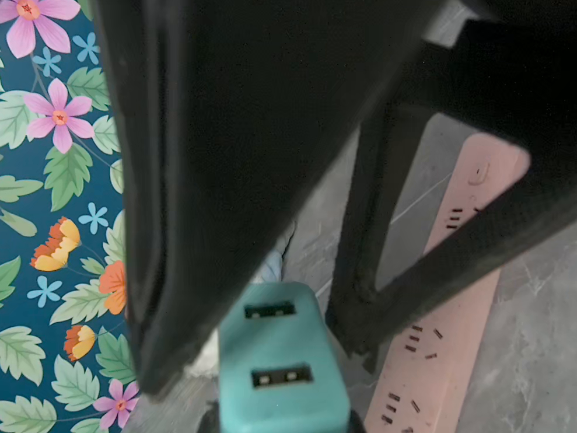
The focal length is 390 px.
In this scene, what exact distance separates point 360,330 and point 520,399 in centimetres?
17.7

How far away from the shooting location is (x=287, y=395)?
0.09 m

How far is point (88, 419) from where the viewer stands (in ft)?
1.59

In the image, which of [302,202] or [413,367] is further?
[413,367]

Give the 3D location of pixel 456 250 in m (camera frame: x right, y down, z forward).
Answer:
(0.036, 0.007, 0.083)

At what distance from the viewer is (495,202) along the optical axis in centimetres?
7.7

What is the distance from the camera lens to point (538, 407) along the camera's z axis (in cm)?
21.4

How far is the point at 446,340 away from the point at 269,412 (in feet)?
0.61

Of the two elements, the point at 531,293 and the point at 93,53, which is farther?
the point at 93,53

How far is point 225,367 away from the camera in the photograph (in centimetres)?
9.3

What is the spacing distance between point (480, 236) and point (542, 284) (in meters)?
0.21

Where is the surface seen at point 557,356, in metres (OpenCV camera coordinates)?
(0.152, 0.074, 0.221)

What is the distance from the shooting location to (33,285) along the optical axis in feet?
1.46

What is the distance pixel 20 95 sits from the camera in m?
0.43

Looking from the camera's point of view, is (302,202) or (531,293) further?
(531,293)

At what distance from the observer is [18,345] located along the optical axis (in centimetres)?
44.0

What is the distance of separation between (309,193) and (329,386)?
2.28 inches

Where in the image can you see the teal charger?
[275, 335]

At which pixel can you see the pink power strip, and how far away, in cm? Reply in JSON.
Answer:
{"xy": [446, 377], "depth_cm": 23.0}
